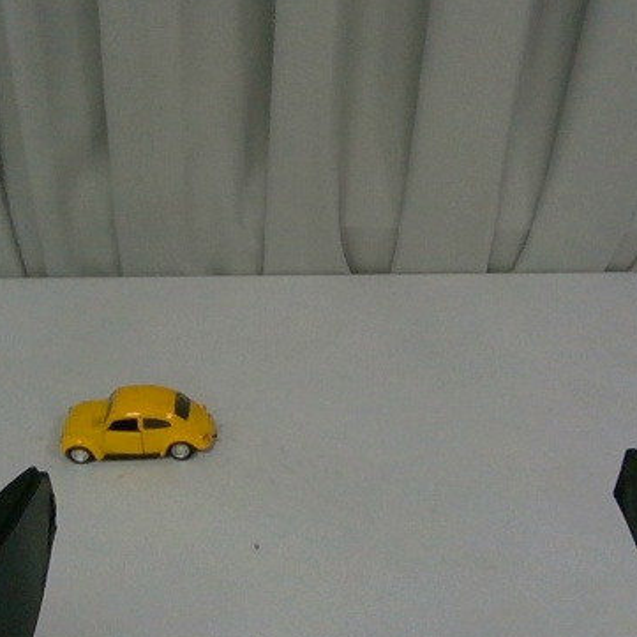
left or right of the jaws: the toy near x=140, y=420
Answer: Left.
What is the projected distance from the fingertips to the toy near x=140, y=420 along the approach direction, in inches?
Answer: Around 10.4 in.
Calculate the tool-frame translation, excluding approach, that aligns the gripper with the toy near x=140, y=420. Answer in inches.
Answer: 3.0 in left, then 7.9 in down.
